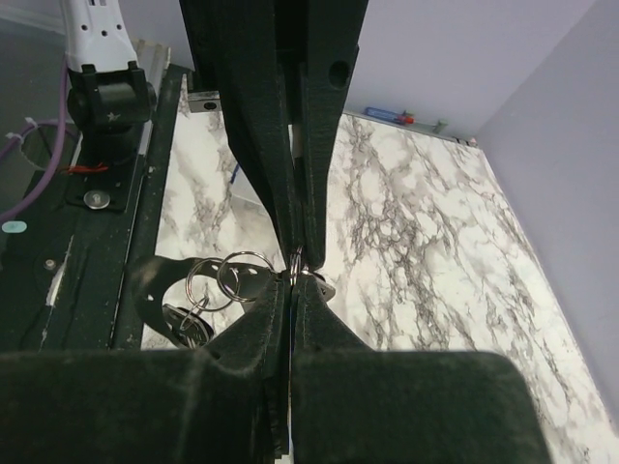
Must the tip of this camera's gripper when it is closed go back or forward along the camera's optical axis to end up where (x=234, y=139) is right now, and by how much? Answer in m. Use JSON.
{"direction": "forward", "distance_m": 0.033}

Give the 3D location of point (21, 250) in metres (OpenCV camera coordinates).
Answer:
(-0.327, 0.018, 0.421)

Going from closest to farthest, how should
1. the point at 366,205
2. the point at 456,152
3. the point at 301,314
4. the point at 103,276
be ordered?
the point at 301,314
the point at 103,276
the point at 366,205
the point at 456,152

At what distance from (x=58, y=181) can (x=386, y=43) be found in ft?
2.045

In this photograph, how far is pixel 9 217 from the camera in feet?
1.423

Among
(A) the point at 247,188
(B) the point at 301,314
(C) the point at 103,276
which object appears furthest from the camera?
(A) the point at 247,188

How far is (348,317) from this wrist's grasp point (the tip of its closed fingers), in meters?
0.394

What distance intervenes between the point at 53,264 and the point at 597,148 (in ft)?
2.862

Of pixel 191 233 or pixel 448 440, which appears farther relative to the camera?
pixel 191 233

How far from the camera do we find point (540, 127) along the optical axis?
797mm

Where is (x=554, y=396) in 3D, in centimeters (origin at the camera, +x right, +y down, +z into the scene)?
(37.5, 25.1, 58.0)

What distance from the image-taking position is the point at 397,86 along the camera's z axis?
0.831 meters

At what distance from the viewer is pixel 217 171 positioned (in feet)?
1.929

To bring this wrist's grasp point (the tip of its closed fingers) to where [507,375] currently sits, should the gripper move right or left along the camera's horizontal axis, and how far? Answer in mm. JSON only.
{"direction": "right", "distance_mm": 22}

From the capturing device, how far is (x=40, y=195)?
18.28 inches

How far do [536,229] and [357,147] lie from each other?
411 mm

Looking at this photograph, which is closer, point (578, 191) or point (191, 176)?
point (191, 176)

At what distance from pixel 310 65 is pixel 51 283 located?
0.420 metres

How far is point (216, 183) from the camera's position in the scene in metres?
0.575

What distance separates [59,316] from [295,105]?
1.293ft

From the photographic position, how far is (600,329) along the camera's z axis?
2.116 feet

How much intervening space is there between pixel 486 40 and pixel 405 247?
47.3 cm

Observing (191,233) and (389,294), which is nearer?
(191,233)

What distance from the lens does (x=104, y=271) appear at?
0.446 meters

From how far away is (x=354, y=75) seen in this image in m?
0.800

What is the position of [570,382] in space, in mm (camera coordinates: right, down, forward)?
(418, 240, 608)

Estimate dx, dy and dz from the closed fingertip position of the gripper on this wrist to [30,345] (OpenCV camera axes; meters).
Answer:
(-0.277, 0.092, 0.227)
